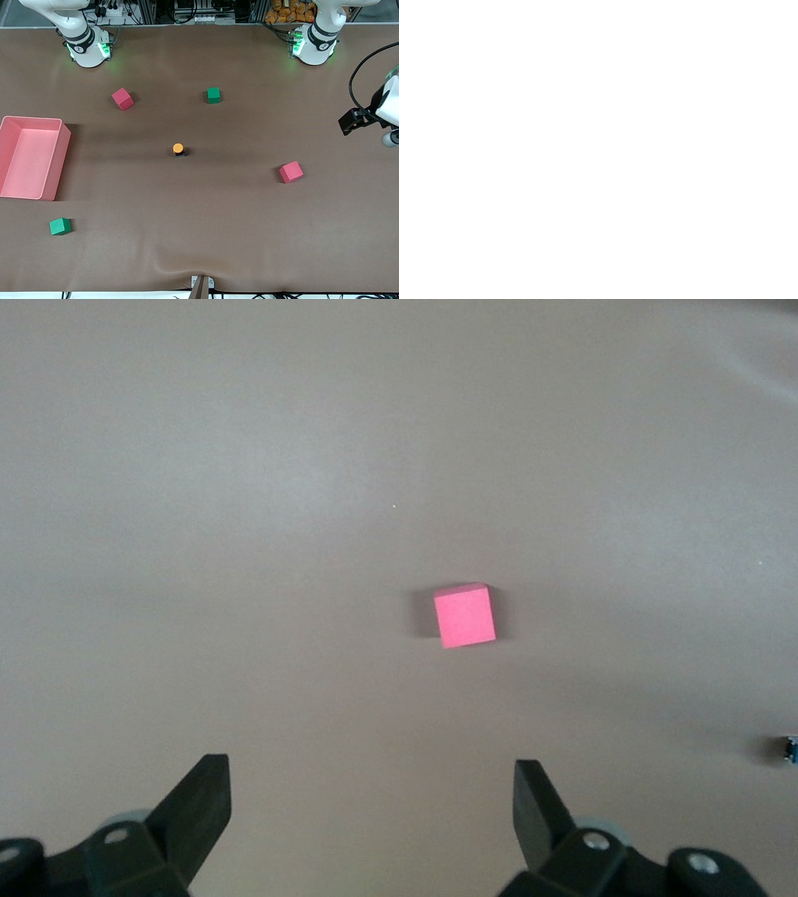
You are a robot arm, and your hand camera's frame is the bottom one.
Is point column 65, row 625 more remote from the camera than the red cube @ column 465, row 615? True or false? true
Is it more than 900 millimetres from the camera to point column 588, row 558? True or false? false
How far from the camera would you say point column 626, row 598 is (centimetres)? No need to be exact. around 58 centimetres
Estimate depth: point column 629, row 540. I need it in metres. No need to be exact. around 0.57 metres
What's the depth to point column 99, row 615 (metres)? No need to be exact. around 0.63 metres
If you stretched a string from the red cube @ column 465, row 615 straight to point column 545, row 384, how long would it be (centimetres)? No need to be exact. around 28 centimetres
